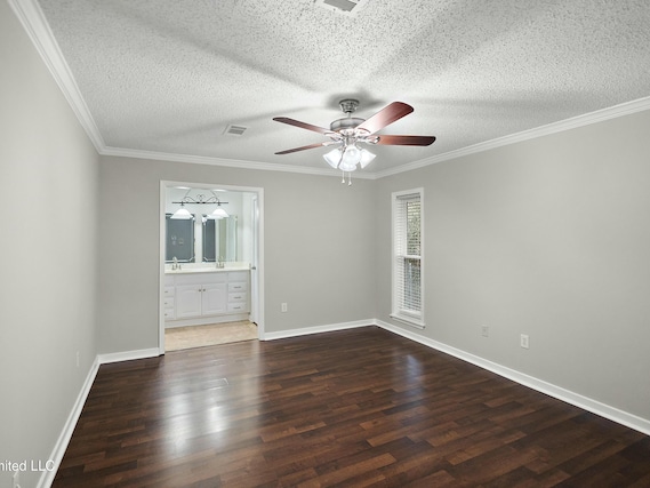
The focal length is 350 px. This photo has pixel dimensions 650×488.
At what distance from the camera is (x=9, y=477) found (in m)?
1.41

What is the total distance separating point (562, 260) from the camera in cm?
316

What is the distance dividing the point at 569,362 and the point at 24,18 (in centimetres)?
436

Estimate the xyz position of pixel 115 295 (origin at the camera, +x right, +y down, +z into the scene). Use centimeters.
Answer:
(-244, 60, 400)

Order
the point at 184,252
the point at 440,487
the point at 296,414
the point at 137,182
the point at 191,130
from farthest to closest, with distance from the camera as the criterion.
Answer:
the point at 184,252 → the point at 137,182 → the point at 191,130 → the point at 296,414 → the point at 440,487

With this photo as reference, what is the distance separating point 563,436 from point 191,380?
322 cm

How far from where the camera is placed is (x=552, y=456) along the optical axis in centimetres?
230

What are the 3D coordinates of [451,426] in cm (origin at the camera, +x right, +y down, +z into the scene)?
(96, 139, 264)

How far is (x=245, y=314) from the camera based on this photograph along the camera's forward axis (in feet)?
19.6

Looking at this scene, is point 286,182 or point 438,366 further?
point 286,182

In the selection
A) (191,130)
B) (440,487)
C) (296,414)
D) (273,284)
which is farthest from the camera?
(273,284)

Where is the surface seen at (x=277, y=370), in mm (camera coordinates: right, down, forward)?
(-522, 1371, 3728)

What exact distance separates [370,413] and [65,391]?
225cm

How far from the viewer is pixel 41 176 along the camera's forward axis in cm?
182

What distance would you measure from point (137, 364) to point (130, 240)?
143 centimetres

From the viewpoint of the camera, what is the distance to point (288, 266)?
16.4 feet

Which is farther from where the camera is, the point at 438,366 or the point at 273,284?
the point at 273,284

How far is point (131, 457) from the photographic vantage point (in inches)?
87.4

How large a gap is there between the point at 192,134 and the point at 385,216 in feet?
10.1

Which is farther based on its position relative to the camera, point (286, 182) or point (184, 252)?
point (184, 252)

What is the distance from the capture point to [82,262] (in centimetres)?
299

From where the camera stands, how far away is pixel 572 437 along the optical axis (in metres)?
2.53

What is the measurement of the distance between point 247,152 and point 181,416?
2.86 metres
